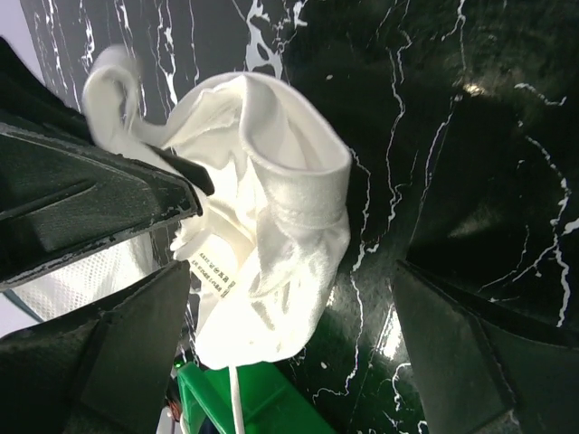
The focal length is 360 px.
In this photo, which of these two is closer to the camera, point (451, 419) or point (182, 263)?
point (451, 419)

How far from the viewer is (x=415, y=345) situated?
0.120m

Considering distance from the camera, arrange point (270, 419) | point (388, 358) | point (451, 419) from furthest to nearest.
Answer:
point (270, 419)
point (388, 358)
point (451, 419)

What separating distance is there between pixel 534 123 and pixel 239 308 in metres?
0.123

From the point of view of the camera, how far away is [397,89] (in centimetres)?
12.7

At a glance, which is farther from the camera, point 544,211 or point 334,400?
point 334,400

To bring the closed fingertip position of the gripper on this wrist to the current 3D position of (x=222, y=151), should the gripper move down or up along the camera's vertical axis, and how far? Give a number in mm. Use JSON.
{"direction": "up", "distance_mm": 52}

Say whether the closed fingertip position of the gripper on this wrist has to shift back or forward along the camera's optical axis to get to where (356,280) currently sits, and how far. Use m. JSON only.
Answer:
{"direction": "forward", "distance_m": 0.027}

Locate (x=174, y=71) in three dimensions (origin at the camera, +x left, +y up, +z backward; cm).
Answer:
(8.0, 10.0, -23.6)

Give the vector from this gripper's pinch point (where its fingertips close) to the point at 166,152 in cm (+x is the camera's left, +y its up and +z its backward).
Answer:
(5.3, 4.9, -0.3)

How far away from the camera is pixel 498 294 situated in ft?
0.410

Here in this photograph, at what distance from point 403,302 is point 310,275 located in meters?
0.036

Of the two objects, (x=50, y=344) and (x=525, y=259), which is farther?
(x=525, y=259)

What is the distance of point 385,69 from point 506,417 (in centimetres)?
11.0

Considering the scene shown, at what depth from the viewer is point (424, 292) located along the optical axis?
4.38 inches

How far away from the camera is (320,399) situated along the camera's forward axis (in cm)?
24.2

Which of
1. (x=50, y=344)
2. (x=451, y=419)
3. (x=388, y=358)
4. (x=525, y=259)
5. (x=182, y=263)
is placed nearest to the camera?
(x=50, y=344)

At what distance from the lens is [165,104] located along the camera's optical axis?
261 mm

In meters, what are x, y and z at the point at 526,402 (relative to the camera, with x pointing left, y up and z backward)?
(-0.043, -0.033, -0.064)

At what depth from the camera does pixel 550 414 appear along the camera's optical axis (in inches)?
2.39

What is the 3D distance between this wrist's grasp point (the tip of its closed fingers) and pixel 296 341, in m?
0.032

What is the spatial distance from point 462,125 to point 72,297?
36.0 centimetres

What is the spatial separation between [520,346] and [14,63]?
0.678 ft

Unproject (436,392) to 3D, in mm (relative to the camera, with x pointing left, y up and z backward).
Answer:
(-42, -51, -103)

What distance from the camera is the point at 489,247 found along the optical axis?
0.122m

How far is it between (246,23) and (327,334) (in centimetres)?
17.4

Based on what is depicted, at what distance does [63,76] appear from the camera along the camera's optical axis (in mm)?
433
